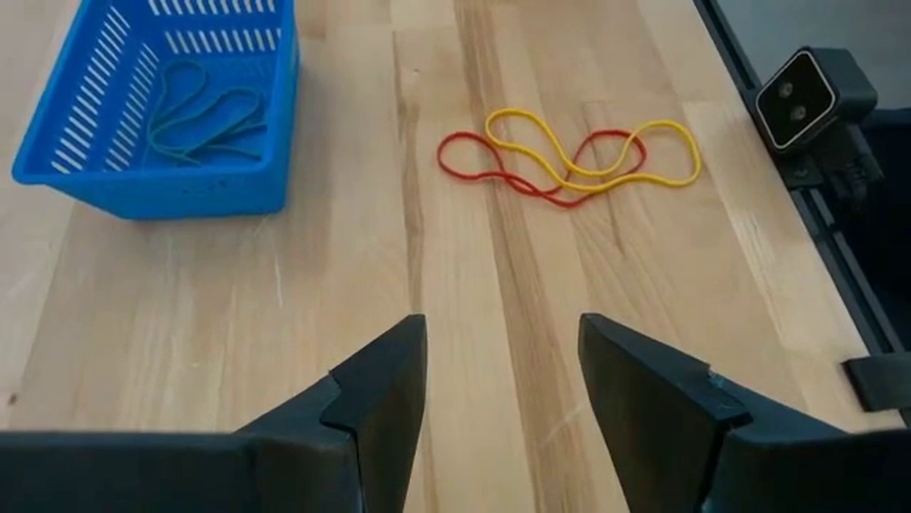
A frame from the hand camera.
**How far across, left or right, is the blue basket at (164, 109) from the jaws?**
Left: 196 mm

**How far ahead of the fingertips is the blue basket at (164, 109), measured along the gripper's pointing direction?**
205 mm

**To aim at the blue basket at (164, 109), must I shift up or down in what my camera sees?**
Up

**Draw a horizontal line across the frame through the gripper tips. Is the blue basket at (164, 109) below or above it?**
Above

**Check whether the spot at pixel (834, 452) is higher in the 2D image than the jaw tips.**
No

